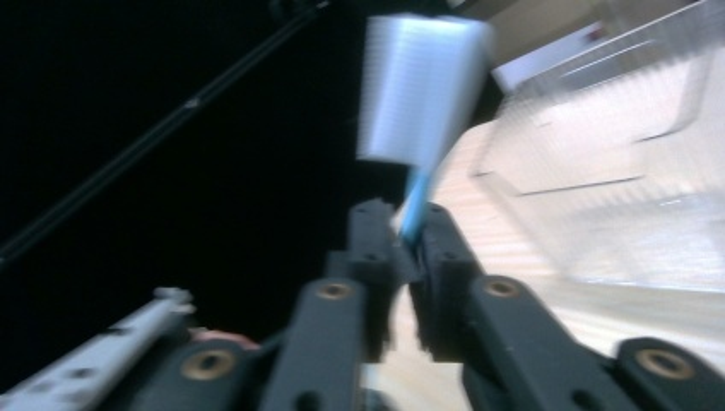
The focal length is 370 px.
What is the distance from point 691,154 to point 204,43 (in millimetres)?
572

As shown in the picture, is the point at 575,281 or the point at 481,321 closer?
the point at 481,321

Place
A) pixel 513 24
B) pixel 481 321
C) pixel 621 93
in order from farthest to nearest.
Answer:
pixel 513 24 → pixel 621 93 → pixel 481 321

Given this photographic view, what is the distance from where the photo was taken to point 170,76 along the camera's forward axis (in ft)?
1.689

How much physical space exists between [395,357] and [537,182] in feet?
0.594

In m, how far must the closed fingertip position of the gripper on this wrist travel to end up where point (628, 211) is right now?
0.140

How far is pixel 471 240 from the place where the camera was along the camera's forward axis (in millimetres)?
366

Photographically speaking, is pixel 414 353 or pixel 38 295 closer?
pixel 414 353

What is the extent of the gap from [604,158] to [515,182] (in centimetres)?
8.1

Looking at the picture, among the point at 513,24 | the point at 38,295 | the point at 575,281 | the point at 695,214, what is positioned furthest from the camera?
the point at 513,24

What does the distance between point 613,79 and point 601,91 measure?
11 mm

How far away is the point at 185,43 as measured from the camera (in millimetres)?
523

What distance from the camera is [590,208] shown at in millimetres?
195

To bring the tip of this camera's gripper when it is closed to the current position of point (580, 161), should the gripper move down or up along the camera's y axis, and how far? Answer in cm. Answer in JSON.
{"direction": "up", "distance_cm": 3.8}

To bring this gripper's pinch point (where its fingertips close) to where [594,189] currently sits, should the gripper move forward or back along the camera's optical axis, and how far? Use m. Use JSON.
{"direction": "forward", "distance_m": 0.071}

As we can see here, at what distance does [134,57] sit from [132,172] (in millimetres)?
153

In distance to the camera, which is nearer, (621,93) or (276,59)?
(621,93)

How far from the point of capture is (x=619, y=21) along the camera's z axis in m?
1.301

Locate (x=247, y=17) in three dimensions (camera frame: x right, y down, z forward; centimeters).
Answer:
(-17.5, -28.6, 56.5)

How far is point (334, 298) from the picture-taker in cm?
6.7

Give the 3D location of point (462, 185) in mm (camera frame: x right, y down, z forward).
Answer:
(125, -24, 462)

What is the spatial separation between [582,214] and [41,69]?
0.584 meters

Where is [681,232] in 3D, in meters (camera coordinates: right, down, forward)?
(0.149, 0.013, 0.172)

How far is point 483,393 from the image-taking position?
65 millimetres

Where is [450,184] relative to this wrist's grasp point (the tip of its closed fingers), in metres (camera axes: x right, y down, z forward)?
(0.108, -0.034, 0.376)

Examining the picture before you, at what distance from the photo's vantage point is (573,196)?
0.639 feet

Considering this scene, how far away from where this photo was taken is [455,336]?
0.079 meters
